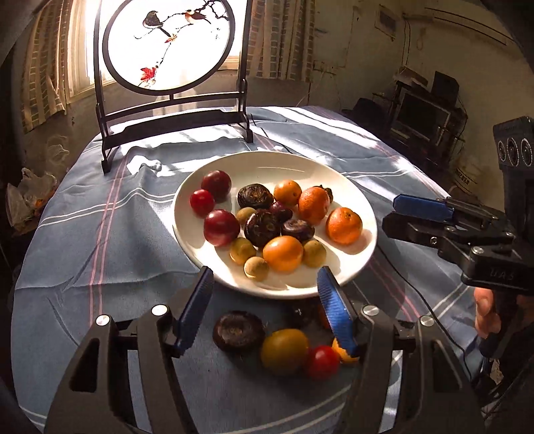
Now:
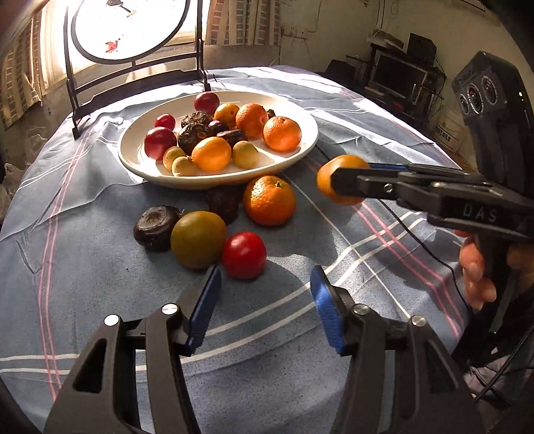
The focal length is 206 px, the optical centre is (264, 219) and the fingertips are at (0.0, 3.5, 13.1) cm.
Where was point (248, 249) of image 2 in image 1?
[328, 362]
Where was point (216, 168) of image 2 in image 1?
[289, 270]
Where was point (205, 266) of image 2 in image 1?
[289, 373]
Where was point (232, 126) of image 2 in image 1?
[296, 210]
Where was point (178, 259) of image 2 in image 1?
[265, 369]
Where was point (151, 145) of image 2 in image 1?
[214, 234]
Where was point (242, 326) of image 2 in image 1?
[314, 411]
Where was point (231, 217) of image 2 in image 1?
[307, 323]
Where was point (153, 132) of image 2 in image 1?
[214, 217]
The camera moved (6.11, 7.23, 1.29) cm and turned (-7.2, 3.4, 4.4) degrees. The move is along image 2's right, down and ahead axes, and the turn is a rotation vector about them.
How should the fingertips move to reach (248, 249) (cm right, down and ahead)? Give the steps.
Match in image 1: (328, 362)
Lens distortion: too large to triangulate
Estimated depth ≈ 12.6 cm
Right of the camera = (x - centre x) · depth / focal length = (248 - 264) · 12.6 / 206 = -1.0 cm
Down from the camera = (y - centre y) · depth / focal length = (249 - 219) · 12.6 / 206 = 1.8 cm
From the fingertips = (right, down, depth) - fingertips = (-1.0, 1.8, 12.6) - (0.0, 3.5, 13.1) = (-1.0, -1.7, -0.5) cm
Between the fingers? maybe
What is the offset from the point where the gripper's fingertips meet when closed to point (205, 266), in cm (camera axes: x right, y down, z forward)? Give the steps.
Match in image 1: (289, 373)
Lens distortion: too large to triangulate
Estimated depth ≈ 13.3 cm
Right of the camera ≈ -4.1 cm
Down from the camera ≈ 3.2 cm
From the fingertips = (right, down, depth) - fingertips = (-4.1, 3.2, 13.3) - (0.0, 3.5, 13.1) = (-4.1, -0.3, 0.2) cm
Between the fingers? maybe
